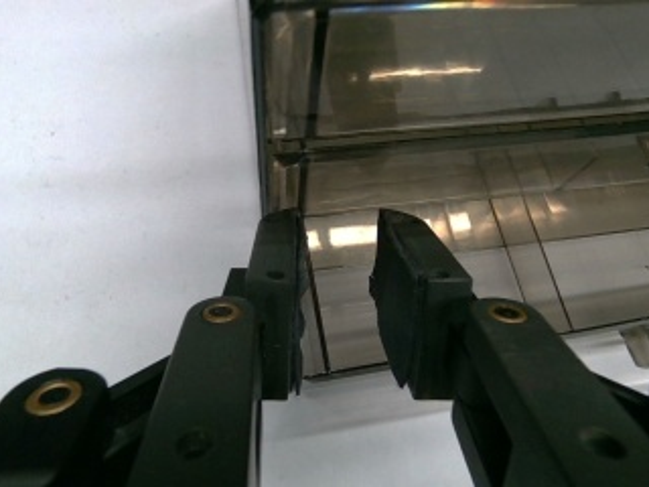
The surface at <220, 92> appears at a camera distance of 6.8 in.
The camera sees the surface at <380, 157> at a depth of 3.3 in.
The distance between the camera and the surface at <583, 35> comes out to 2.7 in.
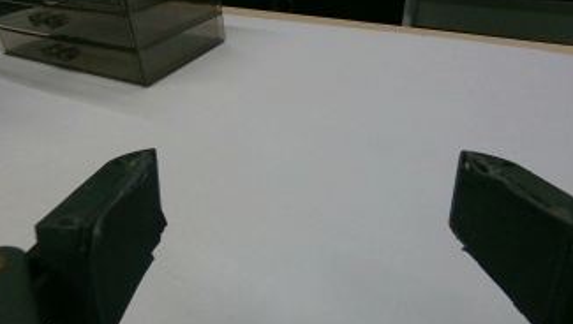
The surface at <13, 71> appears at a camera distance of 15.2 in.
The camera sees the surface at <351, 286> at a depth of 6.9 in.
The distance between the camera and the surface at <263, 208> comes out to 8.5 in.
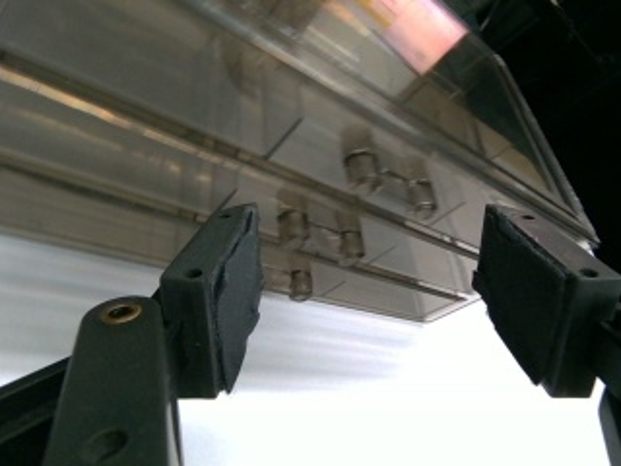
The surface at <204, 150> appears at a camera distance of 4.6 in.
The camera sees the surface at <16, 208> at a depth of 5.2 in.
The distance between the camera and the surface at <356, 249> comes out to 6.0 in.
